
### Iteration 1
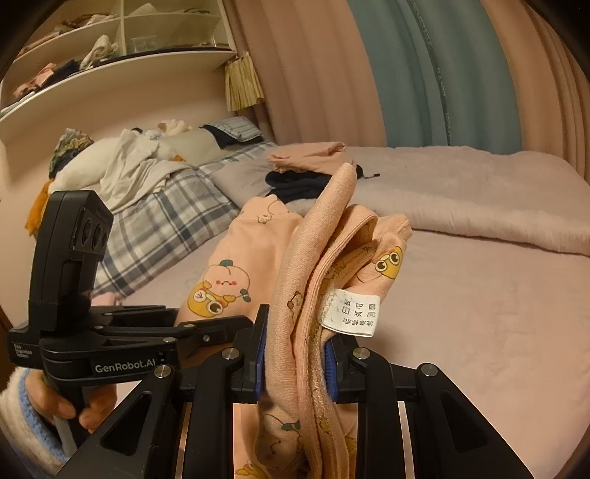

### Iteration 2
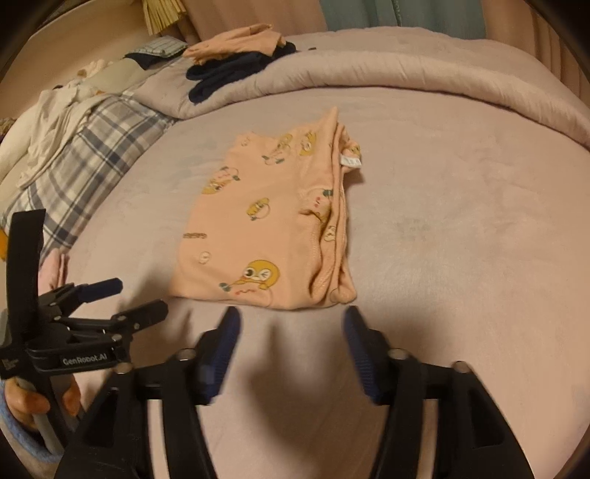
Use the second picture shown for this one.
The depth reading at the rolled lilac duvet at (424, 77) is 243 millimeters.
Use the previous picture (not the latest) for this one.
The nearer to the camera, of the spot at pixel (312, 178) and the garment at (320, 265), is the garment at (320, 265).
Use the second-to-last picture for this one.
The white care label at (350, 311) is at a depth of 97 millimeters.
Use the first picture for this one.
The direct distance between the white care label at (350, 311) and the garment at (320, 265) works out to 25 millimeters.
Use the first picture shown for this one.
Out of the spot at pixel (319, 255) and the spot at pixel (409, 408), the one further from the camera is the spot at pixel (319, 255).
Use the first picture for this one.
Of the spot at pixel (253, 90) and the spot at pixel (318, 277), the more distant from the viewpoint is the spot at pixel (253, 90).
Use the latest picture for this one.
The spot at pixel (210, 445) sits 114 millimeters from the camera.
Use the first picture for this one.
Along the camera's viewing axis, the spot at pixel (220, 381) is 64 millimeters out.
